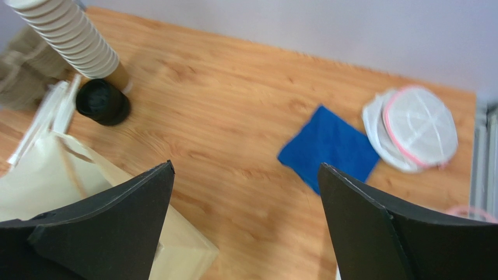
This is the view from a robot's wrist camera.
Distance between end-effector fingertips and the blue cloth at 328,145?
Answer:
15.6 inches
